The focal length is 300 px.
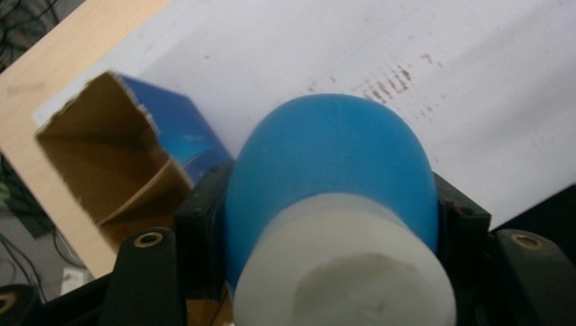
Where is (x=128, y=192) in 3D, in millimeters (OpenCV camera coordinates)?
(-176, 31, 322)

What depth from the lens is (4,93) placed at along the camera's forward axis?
1.418ft

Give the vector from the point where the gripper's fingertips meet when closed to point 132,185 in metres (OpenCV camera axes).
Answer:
(-0.188, 0.017, 0.223)

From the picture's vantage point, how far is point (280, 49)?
391 mm

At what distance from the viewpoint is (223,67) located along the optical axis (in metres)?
0.396

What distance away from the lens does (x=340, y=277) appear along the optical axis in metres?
0.048

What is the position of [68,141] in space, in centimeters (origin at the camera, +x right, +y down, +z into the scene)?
(-21.7, -2.2, 28.9)

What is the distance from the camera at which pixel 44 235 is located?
123.6cm

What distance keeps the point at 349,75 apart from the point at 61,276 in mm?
1495

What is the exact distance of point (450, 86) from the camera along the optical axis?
0.388 metres

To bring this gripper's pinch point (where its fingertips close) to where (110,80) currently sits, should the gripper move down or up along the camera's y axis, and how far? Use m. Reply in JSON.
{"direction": "up", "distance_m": 0.082}

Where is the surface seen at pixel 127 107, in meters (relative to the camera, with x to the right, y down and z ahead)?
(-0.180, -0.062, 0.327)

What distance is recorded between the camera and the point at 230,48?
1.292ft

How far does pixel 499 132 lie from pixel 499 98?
45 millimetres

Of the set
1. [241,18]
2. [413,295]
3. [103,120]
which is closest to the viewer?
[413,295]

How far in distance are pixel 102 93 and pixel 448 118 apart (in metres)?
0.407

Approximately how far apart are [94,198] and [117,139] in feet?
0.388

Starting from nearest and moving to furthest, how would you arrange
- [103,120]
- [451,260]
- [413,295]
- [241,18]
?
1. [413,295]
2. [451,260]
3. [103,120]
4. [241,18]

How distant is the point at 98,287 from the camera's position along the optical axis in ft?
0.215

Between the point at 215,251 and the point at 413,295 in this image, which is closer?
the point at 413,295

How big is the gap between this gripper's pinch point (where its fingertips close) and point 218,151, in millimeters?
275

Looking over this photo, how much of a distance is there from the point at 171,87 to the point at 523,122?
0.477 meters

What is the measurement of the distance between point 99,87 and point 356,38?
30.3 centimetres

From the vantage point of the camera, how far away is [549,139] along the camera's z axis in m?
0.392

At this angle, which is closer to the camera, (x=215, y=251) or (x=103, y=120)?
(x=215, y=251)

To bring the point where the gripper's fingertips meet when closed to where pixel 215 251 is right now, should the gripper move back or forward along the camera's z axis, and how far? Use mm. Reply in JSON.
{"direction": "back", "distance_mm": 36}
